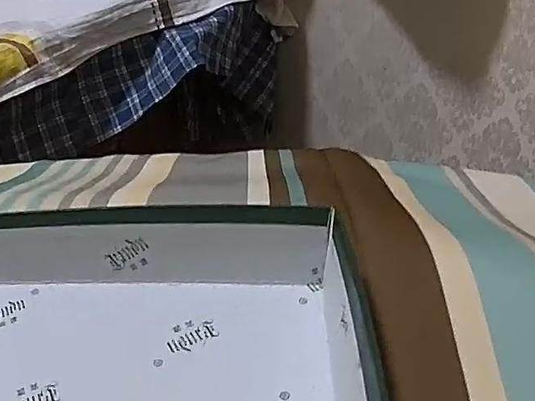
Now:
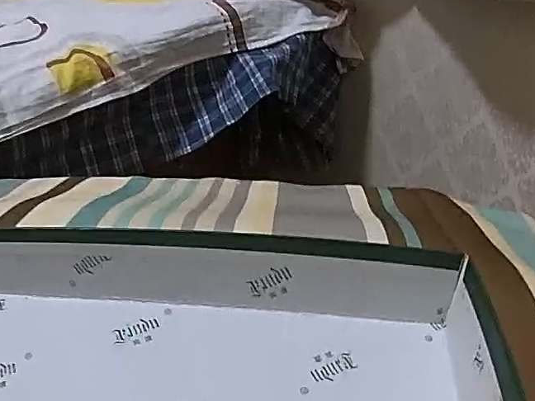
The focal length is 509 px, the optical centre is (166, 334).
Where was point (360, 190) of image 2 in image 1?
[261, 154]
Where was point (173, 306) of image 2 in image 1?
[40, 286]
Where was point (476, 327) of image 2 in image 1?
[342, 286]
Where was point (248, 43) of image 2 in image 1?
[175, 18]
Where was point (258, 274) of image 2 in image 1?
[115, 247]
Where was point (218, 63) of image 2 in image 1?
[146, 40]
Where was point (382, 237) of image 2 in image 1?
[264, 198]
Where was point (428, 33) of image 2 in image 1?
out of view
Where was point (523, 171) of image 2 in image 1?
[465, 128]
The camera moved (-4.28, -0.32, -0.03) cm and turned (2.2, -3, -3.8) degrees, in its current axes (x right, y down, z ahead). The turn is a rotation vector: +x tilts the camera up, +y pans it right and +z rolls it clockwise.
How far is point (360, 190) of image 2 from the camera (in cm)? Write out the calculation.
Match in image 1: (261, 154)
Lens distortion: too large to triangulate
Depth ≈ 30.5 cm
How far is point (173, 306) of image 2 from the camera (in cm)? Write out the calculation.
Match in image 1: (40, 286)
Lens distortion: small
With the camera's turn undone = (40, 286) rotated by (-2.2, 3, 3.8) degrees = (71, 299)
Disparity in x = 71 − 173 = -102 px
Pixels from centre = 71 − 166 = -95 px
Depth = (focal length × move right − pixels from centre × move ahead) / disparity = (509 × (-4.28) − (-95) × (-0.03)) / (-102) = (-2178.52 − 2.85) / (-102) = -2181.37 / (-102) = 21.4 cm
